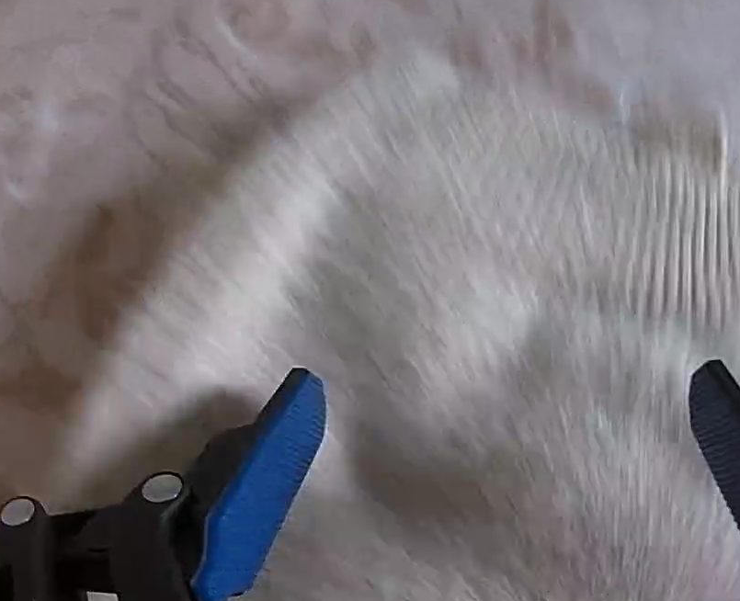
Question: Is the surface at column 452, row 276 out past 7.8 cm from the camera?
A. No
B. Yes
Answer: B. Yes

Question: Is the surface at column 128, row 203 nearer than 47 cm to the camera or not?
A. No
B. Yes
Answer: B. Yes

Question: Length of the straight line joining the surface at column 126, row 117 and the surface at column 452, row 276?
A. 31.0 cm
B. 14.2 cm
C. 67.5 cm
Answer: B. 14.2 cm

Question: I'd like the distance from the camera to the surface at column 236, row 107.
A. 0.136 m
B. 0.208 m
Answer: B. 0.208 m

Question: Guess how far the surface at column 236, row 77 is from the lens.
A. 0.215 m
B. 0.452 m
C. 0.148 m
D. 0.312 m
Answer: A. 0.215 m

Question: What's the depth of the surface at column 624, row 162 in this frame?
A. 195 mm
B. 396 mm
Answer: A. 195 mm

